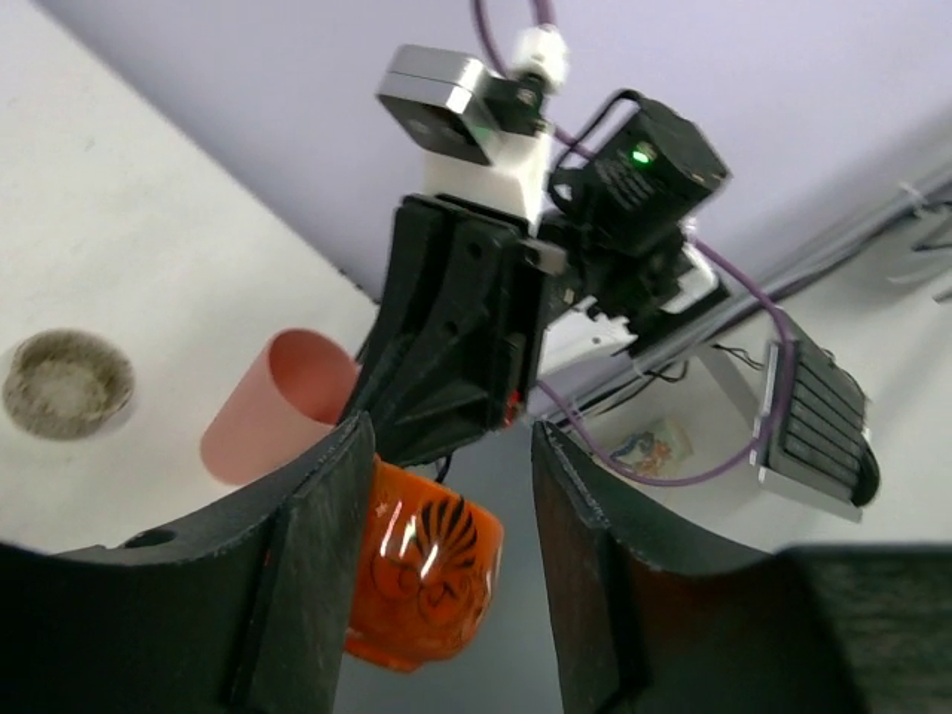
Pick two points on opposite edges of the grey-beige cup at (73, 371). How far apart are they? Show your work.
Real size ≈ 7.8 cm
Edge pixels: (51, 439), (86, 332)
Size in the image = √((86 - 51)² + (439 - 332)²) = 113 px
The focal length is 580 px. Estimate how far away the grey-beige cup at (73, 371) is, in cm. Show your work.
Distance from the camera = focal length × real size / size in the image = 580 × 7.8 / 113 = 40.0 cm
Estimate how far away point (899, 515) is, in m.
1.007
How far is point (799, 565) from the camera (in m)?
0.033
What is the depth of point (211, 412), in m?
0.500
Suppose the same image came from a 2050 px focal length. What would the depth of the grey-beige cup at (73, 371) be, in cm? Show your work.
Distance from the camera = focal length × real size / size in the image = 2050 × 7.8 / 113 = 141.5 cm
